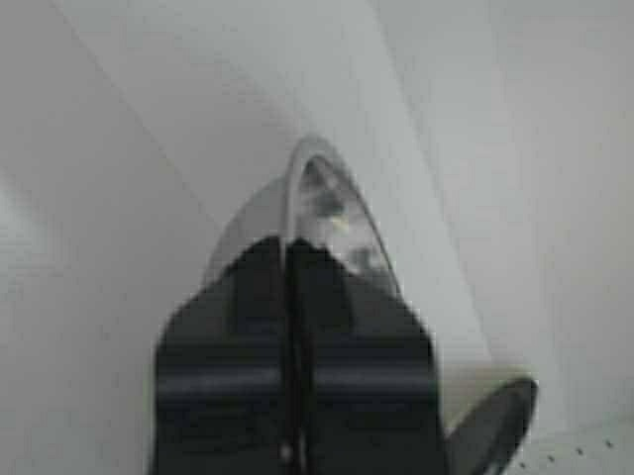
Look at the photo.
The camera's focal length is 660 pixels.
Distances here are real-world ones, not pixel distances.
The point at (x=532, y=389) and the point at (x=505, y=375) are 0.025 metres apart.
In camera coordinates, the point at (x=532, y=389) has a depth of 0.576 metres.
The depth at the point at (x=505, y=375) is 0.586 metres.
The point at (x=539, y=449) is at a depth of 0.661 metres.
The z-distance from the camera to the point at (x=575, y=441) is 0.652 metres.
